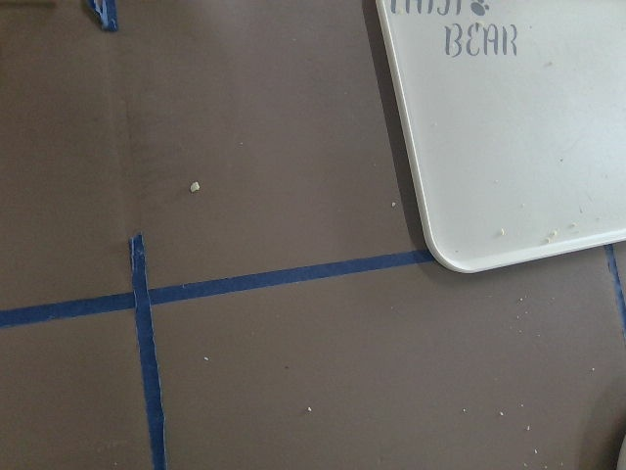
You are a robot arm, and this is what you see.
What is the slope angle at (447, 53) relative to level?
0 deg
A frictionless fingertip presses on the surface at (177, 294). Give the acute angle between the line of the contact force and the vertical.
0 deg
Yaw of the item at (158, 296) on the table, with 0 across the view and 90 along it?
9 deg
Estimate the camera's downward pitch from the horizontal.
69 deg
